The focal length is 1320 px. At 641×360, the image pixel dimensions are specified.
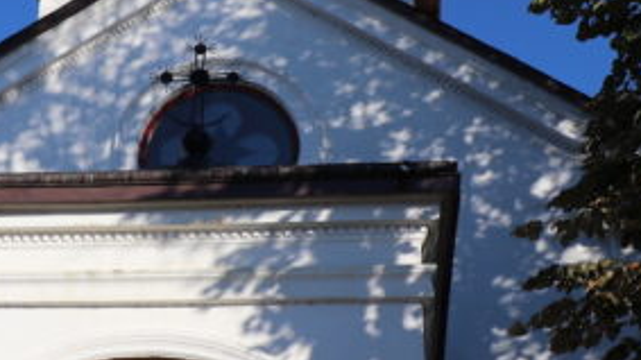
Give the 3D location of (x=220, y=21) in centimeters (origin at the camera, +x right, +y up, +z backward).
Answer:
(-97, 154, -1279)

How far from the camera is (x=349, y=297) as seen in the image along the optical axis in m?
8.32

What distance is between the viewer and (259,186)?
853cm

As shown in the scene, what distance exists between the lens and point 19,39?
12315 mm

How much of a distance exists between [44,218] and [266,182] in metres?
1.48

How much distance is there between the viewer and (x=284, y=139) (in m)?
12.2

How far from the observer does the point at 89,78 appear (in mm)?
12436

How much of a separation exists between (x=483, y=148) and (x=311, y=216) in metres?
3.84

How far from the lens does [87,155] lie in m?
12.0

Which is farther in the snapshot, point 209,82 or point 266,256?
point 209,82

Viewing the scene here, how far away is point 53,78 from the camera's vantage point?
12.4m

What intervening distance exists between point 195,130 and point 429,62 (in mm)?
2244

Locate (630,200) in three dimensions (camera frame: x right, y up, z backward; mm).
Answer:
(1944, -123, -8546)

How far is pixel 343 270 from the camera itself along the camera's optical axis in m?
8.36

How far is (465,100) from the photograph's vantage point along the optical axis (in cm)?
1219

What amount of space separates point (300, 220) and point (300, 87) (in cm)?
405

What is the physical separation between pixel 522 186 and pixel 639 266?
3442 millimetres

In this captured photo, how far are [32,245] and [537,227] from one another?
3.37 meters

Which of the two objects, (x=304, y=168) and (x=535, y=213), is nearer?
(x=304, y=168)

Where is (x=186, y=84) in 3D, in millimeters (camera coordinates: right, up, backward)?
(-1260, 896, -12408)

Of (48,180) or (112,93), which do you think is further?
(112,93)
